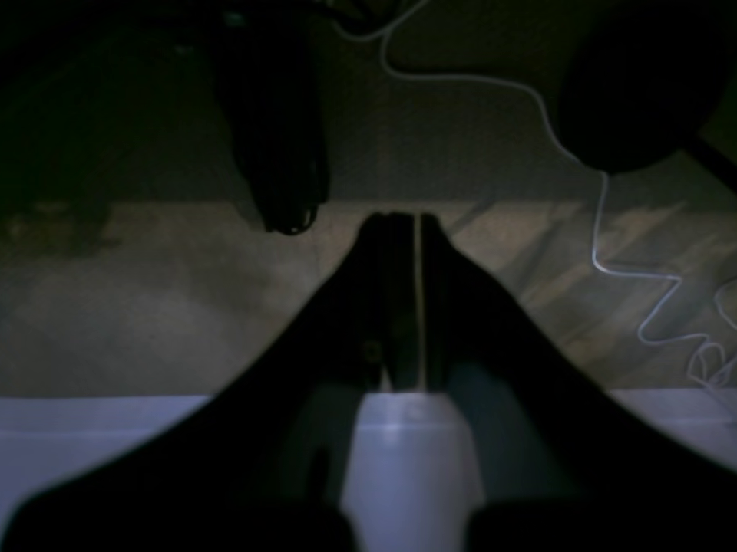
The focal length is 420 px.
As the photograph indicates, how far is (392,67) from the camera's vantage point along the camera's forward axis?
1.790 ft

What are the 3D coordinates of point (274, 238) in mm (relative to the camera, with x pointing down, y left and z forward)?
(-63, 153, 724)

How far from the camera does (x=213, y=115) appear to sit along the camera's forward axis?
59.5 centimetres

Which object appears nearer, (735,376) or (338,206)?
(338,206)

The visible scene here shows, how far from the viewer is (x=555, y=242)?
0.722 metres

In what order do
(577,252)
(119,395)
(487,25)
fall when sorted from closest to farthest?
(487,25) → (577,252) → (119,395)

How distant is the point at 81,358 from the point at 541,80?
1.000 meters

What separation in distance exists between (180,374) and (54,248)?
356mm

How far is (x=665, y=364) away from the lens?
37.51 inches

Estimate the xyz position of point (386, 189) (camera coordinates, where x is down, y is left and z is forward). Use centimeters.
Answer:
(-13.5, -3.1, 66.1)

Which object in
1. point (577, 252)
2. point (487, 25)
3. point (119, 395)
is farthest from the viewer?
point (119, 395)

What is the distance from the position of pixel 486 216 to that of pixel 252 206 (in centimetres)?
37.7

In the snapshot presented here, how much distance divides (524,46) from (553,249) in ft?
1.152

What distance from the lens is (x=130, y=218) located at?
27.71 inches

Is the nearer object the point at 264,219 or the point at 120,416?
the point at 264,219

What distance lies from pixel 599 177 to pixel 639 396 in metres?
0.663

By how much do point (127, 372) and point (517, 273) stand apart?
83.9 centimetres

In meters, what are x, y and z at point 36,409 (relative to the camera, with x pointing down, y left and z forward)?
(0.292, 0.721, 1.000)

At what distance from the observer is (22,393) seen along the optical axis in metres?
1.005

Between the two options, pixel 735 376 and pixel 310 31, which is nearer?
pixel 310 31

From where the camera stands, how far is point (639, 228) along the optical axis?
2.292ft

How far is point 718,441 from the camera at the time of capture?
2.933 ft

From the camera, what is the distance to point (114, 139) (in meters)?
0.622
